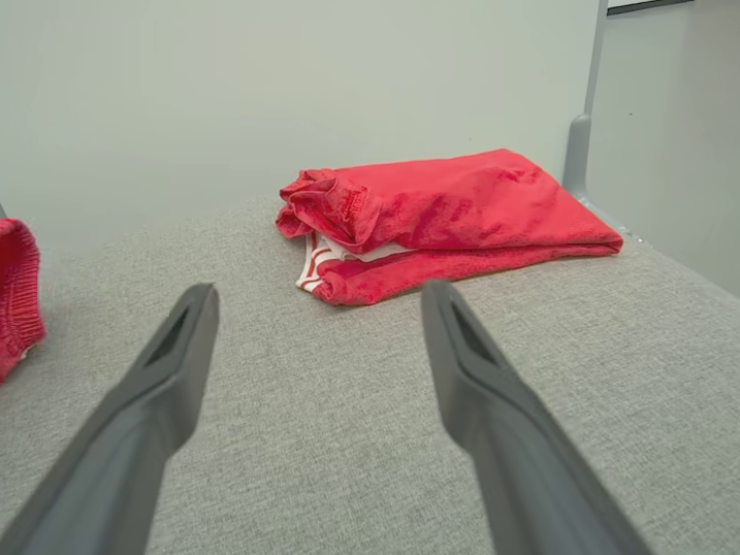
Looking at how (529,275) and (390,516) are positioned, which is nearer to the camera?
(390,516)

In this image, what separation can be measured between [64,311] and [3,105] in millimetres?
438

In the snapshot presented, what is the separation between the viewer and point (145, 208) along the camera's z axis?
0.716 metres

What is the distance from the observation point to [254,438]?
234 mm

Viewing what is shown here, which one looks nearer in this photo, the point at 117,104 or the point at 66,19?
the point at 66,19

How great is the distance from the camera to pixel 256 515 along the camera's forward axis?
0.206 meters

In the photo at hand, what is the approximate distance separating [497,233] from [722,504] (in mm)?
178

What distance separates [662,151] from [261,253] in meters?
1.969

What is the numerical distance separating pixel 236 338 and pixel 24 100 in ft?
1.754

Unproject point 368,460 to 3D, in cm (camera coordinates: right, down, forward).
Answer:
(-0.1, 7.9, 22.6)

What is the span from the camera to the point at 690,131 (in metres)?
2.029

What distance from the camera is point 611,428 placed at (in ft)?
0.780

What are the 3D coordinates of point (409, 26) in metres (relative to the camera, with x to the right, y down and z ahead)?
(0.057, -0.365, 0.740)

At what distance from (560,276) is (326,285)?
144mm

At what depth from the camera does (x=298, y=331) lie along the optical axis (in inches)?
11.51

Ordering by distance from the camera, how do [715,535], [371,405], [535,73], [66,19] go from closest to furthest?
[715,535] → [371,405] → [66,19] → [535,73]

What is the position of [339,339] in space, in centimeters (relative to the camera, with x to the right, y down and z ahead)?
(-1.7, 3.5, 28.6)

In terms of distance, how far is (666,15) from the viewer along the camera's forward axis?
3.478m

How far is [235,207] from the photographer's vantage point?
446mm

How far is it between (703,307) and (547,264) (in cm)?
8.4

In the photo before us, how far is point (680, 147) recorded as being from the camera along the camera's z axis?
1945 mm

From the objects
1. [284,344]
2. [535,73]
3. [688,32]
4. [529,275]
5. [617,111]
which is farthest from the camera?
[688,32]

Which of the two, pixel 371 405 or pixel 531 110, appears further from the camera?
pixel 531 110
